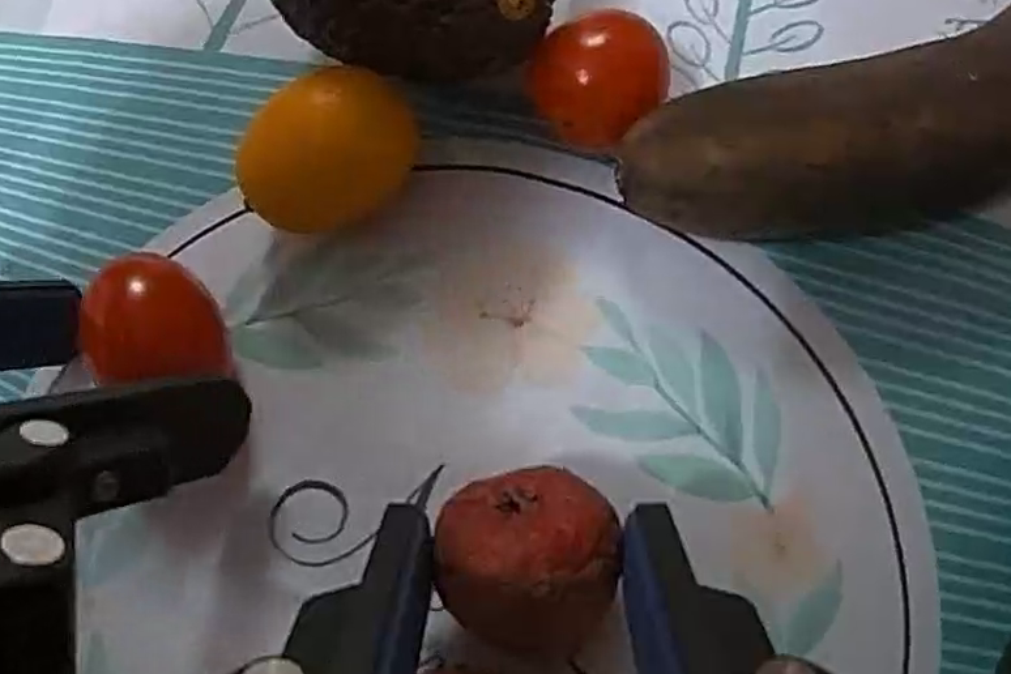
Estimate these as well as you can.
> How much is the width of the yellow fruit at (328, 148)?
36 mm.
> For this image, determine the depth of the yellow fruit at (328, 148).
141 mm.
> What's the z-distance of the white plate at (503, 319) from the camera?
154 mm.
